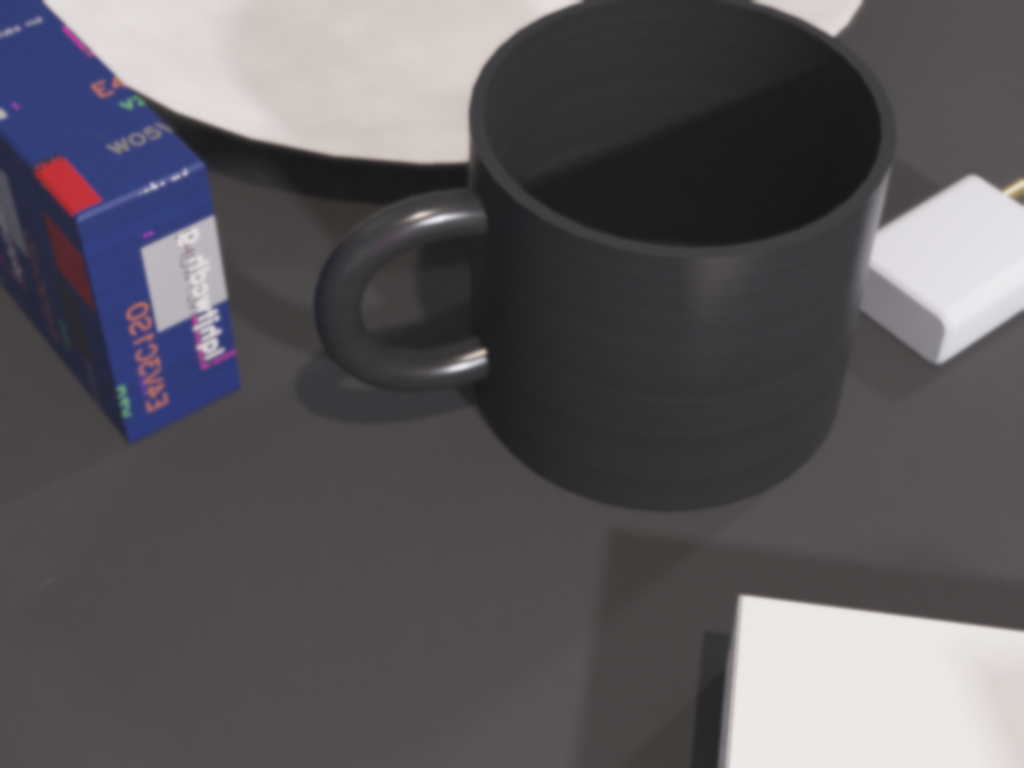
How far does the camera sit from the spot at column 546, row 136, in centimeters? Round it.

40 cm

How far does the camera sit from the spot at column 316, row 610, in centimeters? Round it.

36 cm

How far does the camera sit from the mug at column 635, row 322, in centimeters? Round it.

34 cm

